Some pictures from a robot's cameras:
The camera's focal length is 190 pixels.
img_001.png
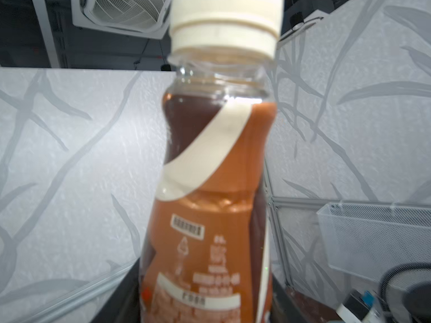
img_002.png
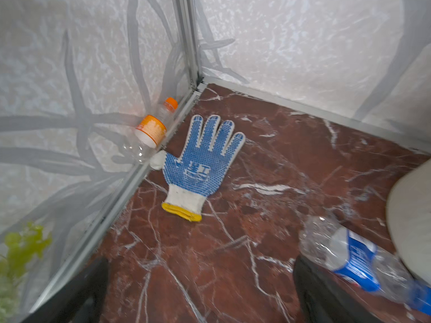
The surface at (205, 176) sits 36.1 centimetres from the camera.
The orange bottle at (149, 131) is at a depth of 38.3 centimetres.
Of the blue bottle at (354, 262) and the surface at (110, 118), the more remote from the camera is the surface at (110, 118).
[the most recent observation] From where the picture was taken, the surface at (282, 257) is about 30.4 centimetres away.
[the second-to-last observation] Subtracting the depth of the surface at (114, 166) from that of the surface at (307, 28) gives 12.4 centimetres.
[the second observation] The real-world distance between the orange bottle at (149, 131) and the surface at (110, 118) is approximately 7.6 centimetres.
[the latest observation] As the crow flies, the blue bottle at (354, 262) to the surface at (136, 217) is 33.0 centimetres.
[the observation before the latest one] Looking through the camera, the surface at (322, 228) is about 67.6 centimetres away.
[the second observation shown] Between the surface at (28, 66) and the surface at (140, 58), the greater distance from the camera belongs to the surface at (140, 58).
